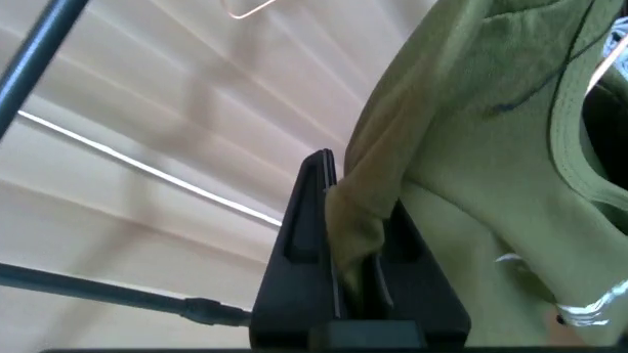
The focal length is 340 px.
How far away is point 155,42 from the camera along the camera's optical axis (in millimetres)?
519

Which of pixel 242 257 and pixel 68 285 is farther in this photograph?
pixel 242 257

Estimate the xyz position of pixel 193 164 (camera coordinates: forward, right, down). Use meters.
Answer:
(0.609, -0.220, -0.023)

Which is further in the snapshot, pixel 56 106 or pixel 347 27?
pixel 347 27

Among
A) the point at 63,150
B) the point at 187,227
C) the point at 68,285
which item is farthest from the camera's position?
the point at 187,227

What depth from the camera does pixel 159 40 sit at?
0.521 meters

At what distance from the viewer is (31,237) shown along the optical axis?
0.502m

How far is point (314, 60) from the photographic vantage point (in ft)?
2.301

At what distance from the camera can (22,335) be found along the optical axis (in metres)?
0.521

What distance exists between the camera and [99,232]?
54.8 centimetres

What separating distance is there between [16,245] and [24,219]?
4.8 centimetres

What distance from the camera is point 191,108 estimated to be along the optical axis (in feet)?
1.902

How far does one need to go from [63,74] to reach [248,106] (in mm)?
290

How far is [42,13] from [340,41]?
1.688ft

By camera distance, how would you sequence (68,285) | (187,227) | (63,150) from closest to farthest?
(68,285) → (63,150) → (187,227)

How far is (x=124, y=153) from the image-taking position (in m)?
0.533

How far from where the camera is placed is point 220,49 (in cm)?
58.0

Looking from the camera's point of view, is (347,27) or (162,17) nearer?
(162,17)

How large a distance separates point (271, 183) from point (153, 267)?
0.284 meters

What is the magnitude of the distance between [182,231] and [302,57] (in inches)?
16.42

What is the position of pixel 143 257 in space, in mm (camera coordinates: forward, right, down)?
(613, -313, 149)

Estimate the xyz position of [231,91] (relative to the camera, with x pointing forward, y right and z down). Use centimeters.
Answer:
(61.6, -15.3, -15.7)

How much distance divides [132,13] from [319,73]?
0.360m
